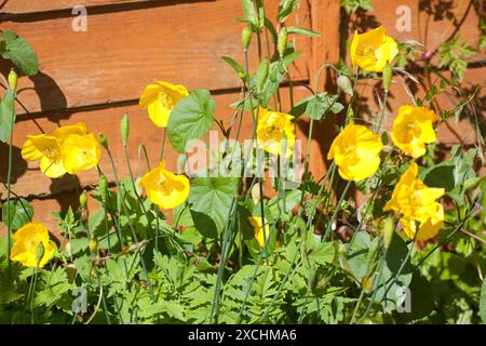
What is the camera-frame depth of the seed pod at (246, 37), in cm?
281.1
